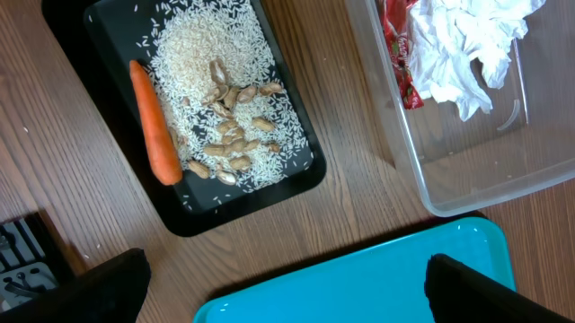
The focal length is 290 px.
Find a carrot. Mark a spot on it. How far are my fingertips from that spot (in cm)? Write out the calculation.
Where the fingertips would meet: at (286, 265), depth ≈ 9.5 cm
Carrot: at (163, 155), depth ≈ 30.8 cm
Forward = object depth - fingertip depth = 30.8 - 9.5 = 21.3 cm
Right of the fingertips ≈ -13.2 cm
Down from the fingertips ≈ -4.1 cm
Distance = √(forward² + right² + down²) = √(21.3² + (-13.2)² + (-4.1)²) = 25.4 cm
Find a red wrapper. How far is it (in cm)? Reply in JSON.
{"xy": [390, 19], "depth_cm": 27.3}
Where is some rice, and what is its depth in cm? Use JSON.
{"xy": [212, 30], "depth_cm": 29.7}
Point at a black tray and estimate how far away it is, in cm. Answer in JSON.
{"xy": [99, 61], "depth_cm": 30.0}
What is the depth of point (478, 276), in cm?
7.5
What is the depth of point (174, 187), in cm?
34.1
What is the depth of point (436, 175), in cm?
35.1
